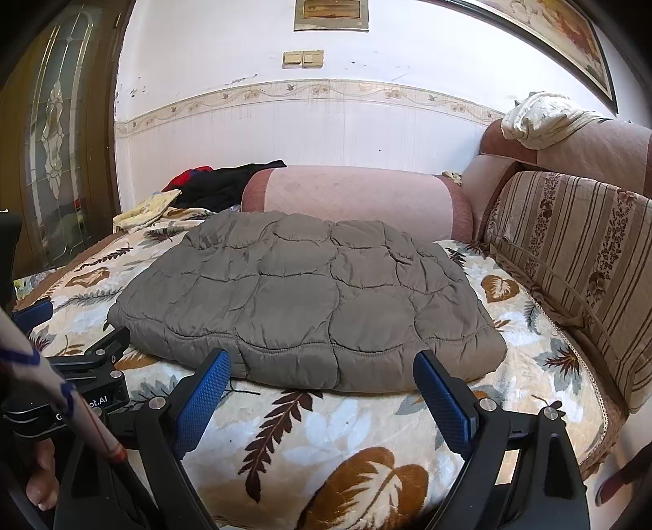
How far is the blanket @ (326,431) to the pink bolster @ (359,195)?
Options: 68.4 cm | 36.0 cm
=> 68.4 cm
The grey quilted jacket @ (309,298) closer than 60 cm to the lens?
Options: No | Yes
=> Yes
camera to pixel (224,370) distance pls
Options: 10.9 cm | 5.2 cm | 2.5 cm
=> 10.9 cm
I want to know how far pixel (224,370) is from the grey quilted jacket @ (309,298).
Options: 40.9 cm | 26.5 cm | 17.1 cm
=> 17.1 cm
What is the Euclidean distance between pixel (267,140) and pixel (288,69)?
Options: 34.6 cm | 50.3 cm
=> 34.6 cm
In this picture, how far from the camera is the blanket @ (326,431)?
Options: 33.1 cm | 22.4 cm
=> 22.4 cm
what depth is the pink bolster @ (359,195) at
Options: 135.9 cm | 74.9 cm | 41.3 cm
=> 74.9 cm
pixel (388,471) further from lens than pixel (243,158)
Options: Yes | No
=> No
